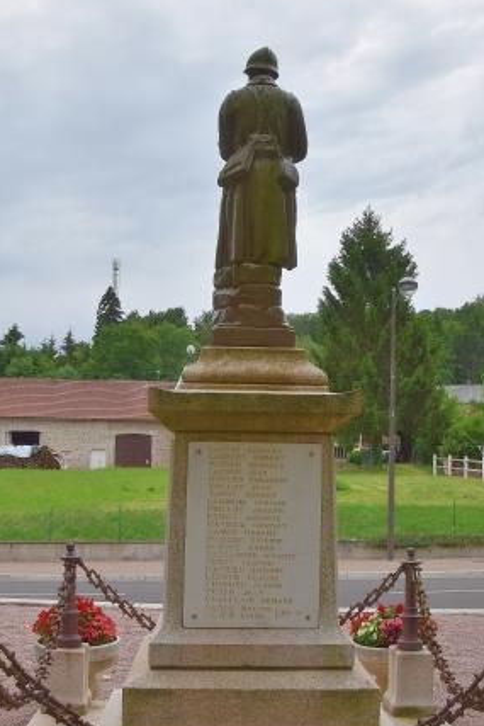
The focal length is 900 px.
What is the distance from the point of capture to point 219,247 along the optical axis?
6.41 metres

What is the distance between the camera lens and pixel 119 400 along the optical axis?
52720 millimetres

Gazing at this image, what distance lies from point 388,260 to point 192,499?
49.8 metres

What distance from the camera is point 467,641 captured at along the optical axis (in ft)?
38.6

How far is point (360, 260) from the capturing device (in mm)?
53888

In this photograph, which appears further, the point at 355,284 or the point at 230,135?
the point at 355,284

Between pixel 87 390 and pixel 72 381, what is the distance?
5.21ft

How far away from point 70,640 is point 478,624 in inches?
289

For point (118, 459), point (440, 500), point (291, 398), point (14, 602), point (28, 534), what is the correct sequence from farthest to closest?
point (118, 459) > point (440, 500) > point (28, 534) > point (14, 602) > point (291, 398)

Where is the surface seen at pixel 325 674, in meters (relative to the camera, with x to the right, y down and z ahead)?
(0.52, 1.93, 5.50)

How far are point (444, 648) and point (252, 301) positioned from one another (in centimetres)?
699

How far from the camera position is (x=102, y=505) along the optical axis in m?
31.0

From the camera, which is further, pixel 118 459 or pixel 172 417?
pixel 118 459

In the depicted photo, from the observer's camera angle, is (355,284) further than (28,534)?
Yes

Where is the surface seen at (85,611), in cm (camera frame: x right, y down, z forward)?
(-151, 239, 861)

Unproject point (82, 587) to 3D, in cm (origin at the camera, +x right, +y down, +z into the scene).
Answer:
(-346, 486, 1937)

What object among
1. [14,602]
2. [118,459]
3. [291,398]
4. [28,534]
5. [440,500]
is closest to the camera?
[291,398]

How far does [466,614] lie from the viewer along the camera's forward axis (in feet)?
45.1

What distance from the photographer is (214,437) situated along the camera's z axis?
5.71 meters

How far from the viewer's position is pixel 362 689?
5.37m

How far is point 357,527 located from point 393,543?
115 inches

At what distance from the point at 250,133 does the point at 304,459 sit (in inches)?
91.4

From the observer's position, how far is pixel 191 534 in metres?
5.67
